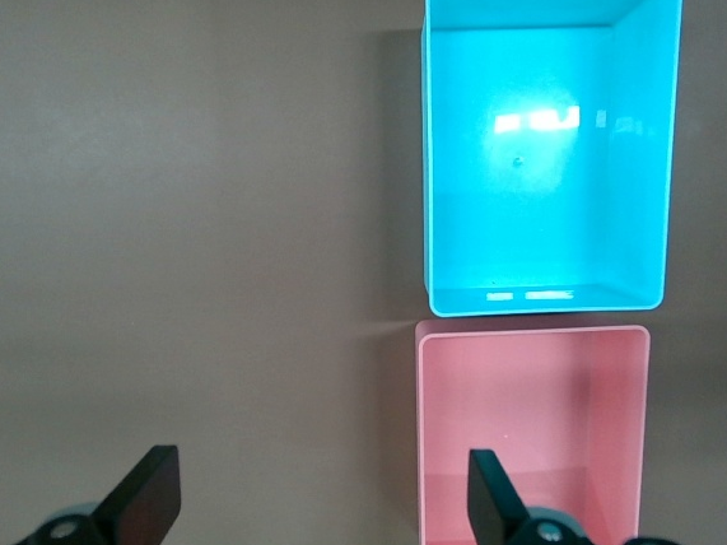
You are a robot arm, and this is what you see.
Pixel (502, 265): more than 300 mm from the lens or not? Yep
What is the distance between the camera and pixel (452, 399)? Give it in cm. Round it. 61
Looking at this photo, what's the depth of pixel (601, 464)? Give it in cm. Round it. 60
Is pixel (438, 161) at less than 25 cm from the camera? Nope
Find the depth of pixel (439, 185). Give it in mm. 580
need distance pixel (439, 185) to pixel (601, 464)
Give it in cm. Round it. 40
